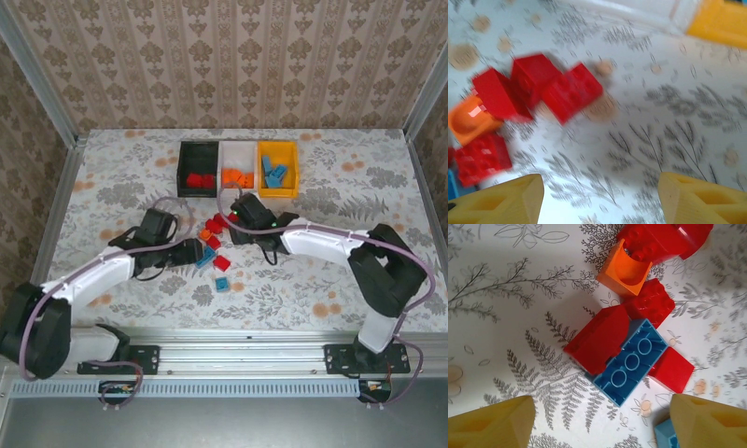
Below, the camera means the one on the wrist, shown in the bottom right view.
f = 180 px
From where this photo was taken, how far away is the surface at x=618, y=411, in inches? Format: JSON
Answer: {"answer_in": 6.3}
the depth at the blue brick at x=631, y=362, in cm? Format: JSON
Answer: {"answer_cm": 14.4}
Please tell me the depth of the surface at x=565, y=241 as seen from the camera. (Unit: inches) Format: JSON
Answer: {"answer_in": 5.4}
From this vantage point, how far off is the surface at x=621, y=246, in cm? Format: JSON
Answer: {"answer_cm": 14.4}
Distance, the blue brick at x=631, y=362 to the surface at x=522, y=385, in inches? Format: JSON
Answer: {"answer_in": 3.3}
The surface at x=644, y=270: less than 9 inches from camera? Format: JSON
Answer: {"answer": true}
